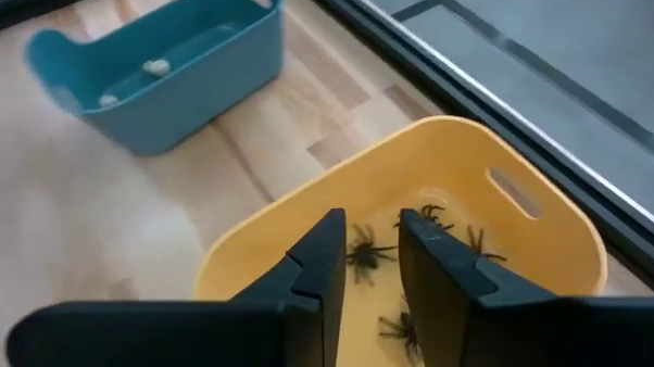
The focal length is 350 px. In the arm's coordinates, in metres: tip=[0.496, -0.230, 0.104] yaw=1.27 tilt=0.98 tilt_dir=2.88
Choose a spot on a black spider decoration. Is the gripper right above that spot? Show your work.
Black spider decoration: at (402, 328)
Spot straight below the gripper: (376, 305)
Gap right in the picture ≈ 0.012 m
Gap up in the picture ≈ -0.011 m
Picture right, in the arm's axes = (cos(yaw), sin(yaw)) = (cos(1.27), sin(1.27)) = (0.296, 0.955)
Picture up, in the arm's axes = (-sin(yaw), cos(yaw)) = (-0.955, 0.296)
Move = gap right × picture right + gap up × picture up = 0.012 × (0.296, 0.955) + (-0.011) × (-0.955, 0.296) = (0.014, 0.008) m
Goal = tip + move = (0.496, -0.230) + (0.014, 0.008) = (0.510, -0.222) m
Distance to move = √(0.014² + 0.008²) = 0.016 m
Lined up (within 0.02 m)? 0.016 < 0.02, so yes
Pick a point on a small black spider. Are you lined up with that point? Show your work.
Small black spider: at (363, 258)
Spot straight below the gripper: (376, 305)
Gap right in the picture ≈ -0.006 m
Gap up in the picture ≈ 0.024 m
Picture right, in the arm's axes = (cos(yaw), sin(yaw)) = (cos(1.27), sin(1.27)) = (0.296, 0.955)
Picture up, in the arm's axes = (-sin(yaw), cos(yaw)) = (-0.955, 0.296)
Move = gap right × picture right + gap up × picture up = -0.006 × (0.296, 0.955) + 0.024 × (-0.955, 0.296) = (-0.025, 0.001) m
Goal = tip + move = (0.496, -0.230) + (-0.025, 0.001) = (0.471, -0.229) m
Distance to move = √((-0.025)² + 0.001²) = 0.025 m
Lined up (within 0.02 m)? 0.025 ≥ 0.02, so no
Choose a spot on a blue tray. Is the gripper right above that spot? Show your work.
Blue tray: at (213, 32)
Spot straight below the gripper: (376, 305)
Gap right in the picture ≈ -0.130 m
Gap up in the picture ≈ 0.223 m
Picture right, in the arm's axes = (cos(yaw), sin(yaw)) = (cos(1.27), sin(1.27)) = (0.296, 0.955)
Picture up, in the arm's axes = (-sin(yaw), cos(yaw)) = (-0.955, 0.296)
Move = gap right × picture right + gap up × picture up = -0.130 × (0.296, 0.955) + 0.223 × (-0.955, 0.296) = (-0.251, -0.058) m
Goal = tip + move = (0.496, -0.230) + (-0.251, -0.058) = (0.245, -0.288) m
Distance to move = √((-0.251)² + (-0.058)²) = 0.258 m
Lined up (within 0.02 m)? 0.258 ≥ 0.02, so no
